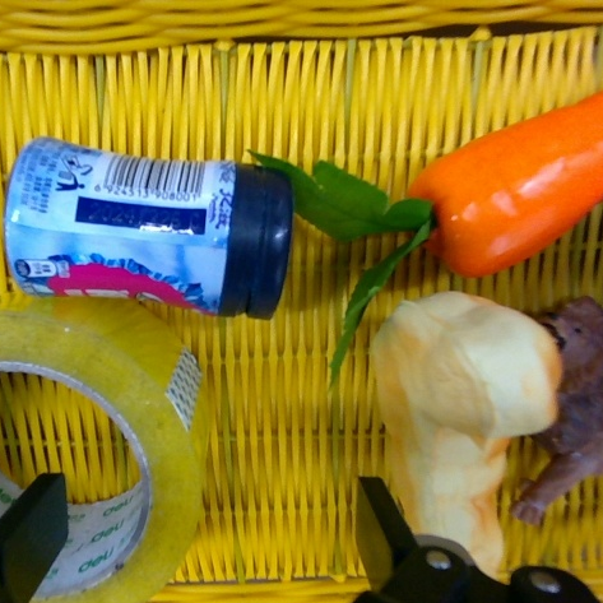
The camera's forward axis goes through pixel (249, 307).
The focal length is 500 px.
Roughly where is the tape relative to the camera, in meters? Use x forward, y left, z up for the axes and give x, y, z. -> (0.201, 0.095, -0.054)
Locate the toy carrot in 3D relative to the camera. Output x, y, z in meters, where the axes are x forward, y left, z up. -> (0.145, -0.084, 0.038)
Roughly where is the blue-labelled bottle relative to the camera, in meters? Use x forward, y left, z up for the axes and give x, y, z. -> (0.134, 0.027, 0.021)
